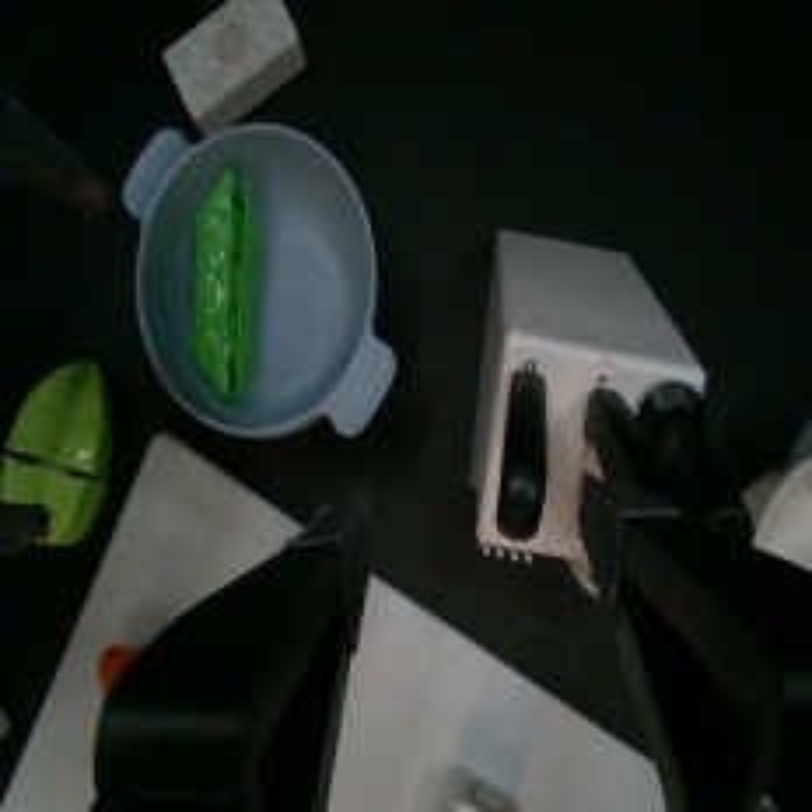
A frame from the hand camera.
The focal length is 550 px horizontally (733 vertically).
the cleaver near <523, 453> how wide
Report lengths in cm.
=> The cleaver near <523, 453>: about 1.1 centimeters.
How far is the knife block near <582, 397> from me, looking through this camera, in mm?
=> Around 195 millimeters.
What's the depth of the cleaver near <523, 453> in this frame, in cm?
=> About 15.4 centimeters.
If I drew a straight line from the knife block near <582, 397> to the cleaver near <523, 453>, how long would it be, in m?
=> About 0.051 meters.
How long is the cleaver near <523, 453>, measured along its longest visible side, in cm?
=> Around 5.4 centimeters, longest side.
